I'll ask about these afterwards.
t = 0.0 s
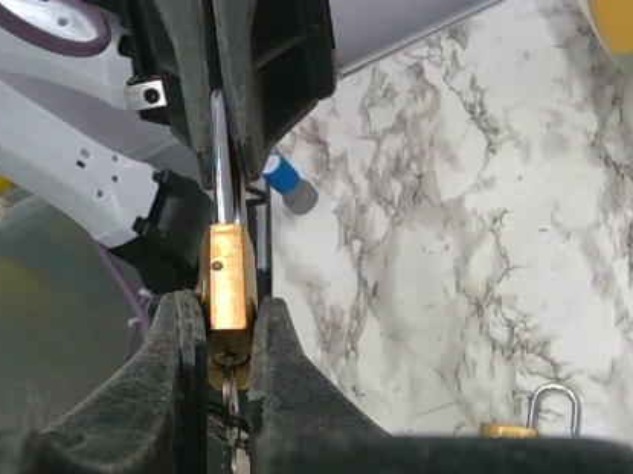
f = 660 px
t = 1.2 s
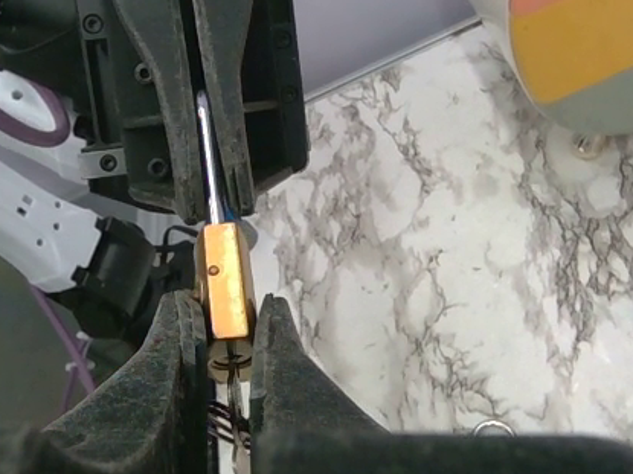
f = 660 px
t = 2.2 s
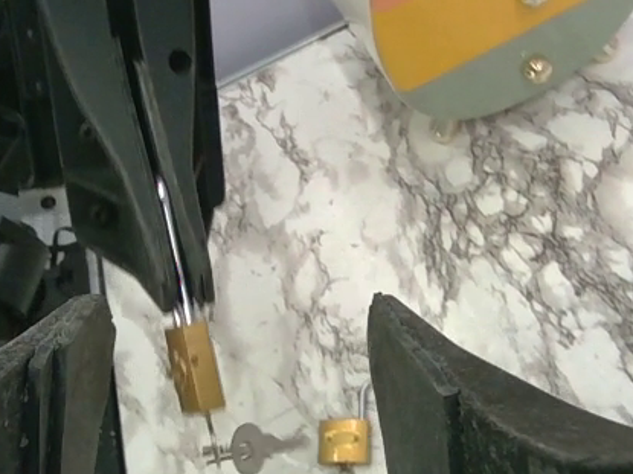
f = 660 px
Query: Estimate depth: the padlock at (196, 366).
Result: 18.4 cm
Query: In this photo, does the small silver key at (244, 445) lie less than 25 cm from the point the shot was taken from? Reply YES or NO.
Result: NO
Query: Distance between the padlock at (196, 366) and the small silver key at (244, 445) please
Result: 35.2 cm
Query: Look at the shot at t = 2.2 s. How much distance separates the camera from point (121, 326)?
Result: 61.2 cm
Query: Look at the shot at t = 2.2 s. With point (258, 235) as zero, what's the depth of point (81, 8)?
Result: -41.7 cm
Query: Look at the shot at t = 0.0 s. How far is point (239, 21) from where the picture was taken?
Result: 18.0 cm
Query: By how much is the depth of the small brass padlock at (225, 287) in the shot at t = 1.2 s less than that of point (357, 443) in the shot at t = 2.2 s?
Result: 34.2 cm
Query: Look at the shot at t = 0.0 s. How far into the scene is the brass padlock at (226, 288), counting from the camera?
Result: 13.5 cm
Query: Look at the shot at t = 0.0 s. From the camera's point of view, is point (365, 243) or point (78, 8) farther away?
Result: Point (365, 243)
